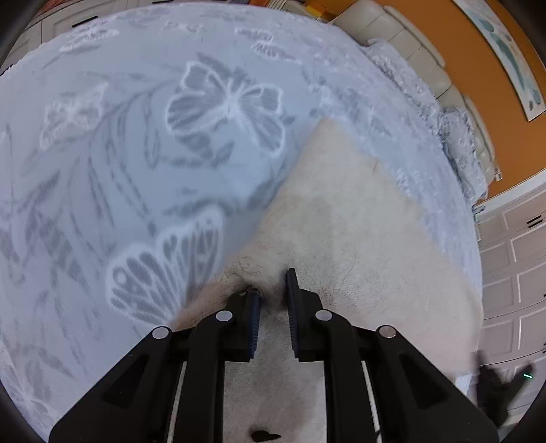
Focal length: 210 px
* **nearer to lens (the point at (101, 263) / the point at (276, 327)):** point at (101, 263)
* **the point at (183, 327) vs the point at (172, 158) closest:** point at (183, 327)
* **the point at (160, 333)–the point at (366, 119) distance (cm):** 41.9
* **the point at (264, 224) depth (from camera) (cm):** 14.6
